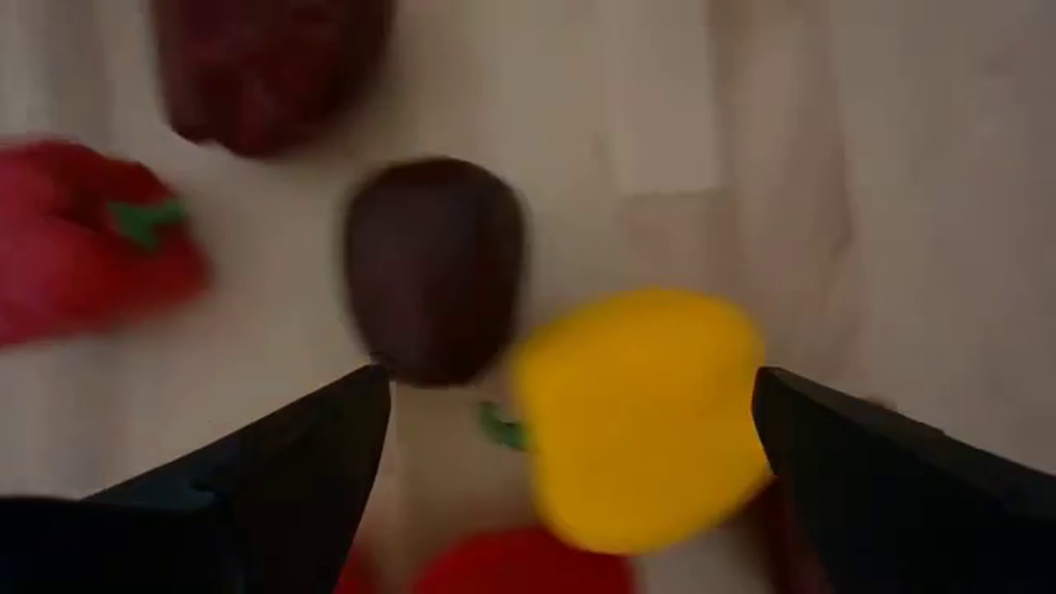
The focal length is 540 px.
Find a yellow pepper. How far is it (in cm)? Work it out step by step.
Pixel: (636, 419)
Edges: (619, 293), (676, 541)
Apparent size = √((676 - 619)² + (541 - 293)²) = 254 px
Actual size ≈ 7.6 cm
Depth = focal length · actual size / apparent size = 540 · 7.6 / 254 = 16.2 cm
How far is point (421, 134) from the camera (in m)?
0.23
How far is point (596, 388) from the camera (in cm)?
15.5
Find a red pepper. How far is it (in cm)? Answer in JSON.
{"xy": [91, 240], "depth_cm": 17.4}
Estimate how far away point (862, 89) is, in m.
0.23
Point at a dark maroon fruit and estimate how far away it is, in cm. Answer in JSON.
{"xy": [433, 263], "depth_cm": 16.8}
